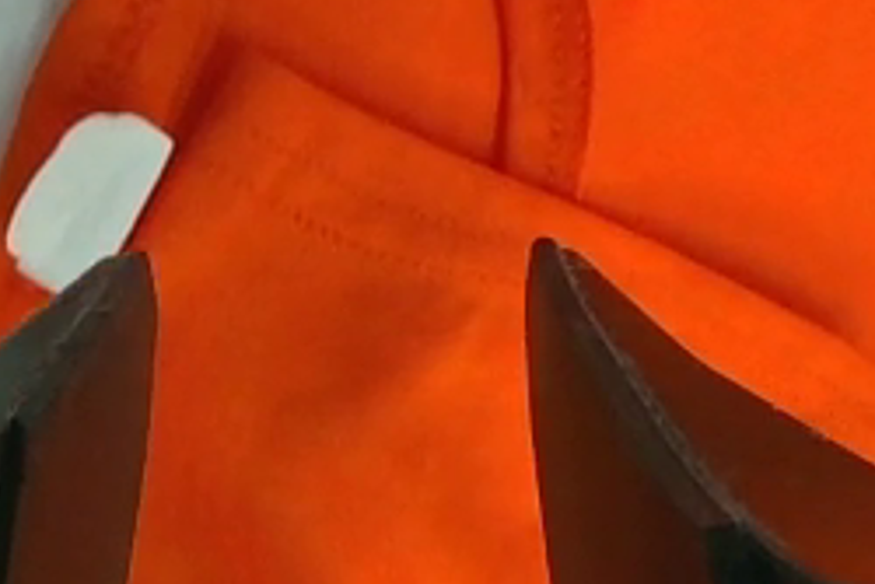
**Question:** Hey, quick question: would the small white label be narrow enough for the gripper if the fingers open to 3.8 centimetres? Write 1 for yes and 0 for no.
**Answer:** 1

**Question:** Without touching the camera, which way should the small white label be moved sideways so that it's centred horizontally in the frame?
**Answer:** Right.

